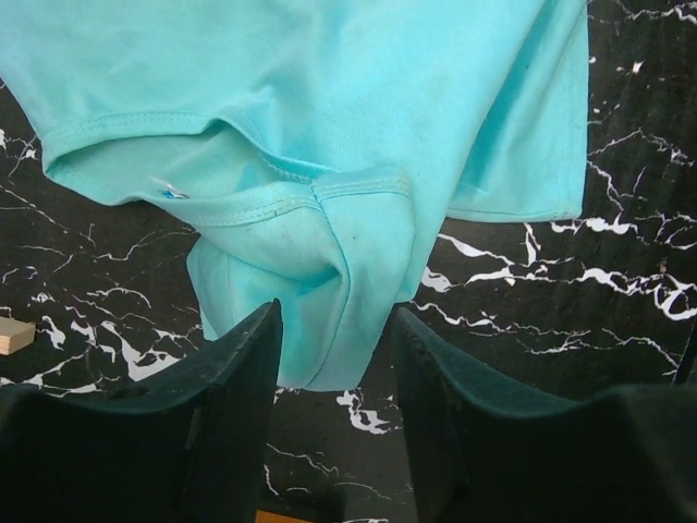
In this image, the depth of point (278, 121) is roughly 22.5 cm.
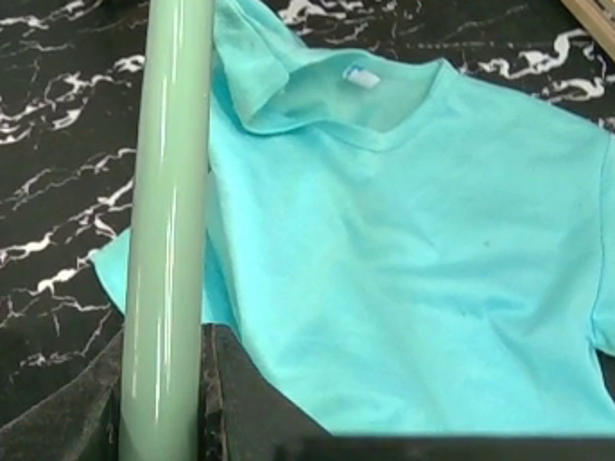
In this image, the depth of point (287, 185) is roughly 47.0 cm.
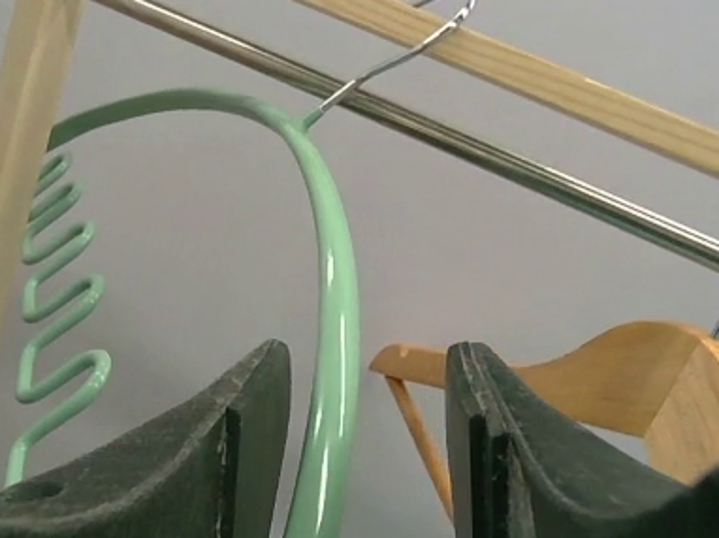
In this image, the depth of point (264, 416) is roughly 11.7 cm.
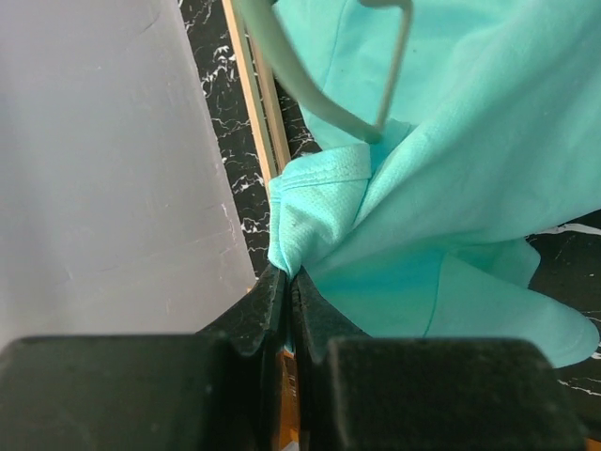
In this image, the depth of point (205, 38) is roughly 50.2 cm.
